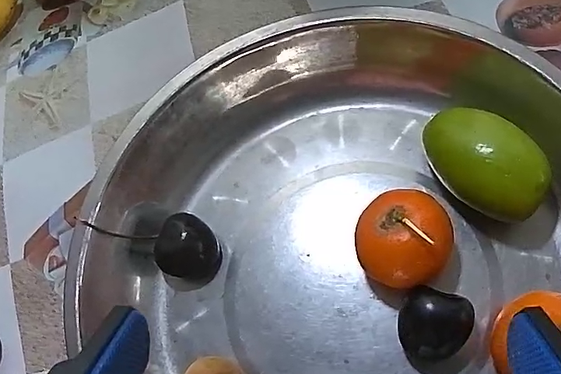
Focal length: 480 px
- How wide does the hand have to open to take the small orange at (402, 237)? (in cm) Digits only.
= 4
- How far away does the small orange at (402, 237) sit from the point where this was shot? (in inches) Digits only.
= 7
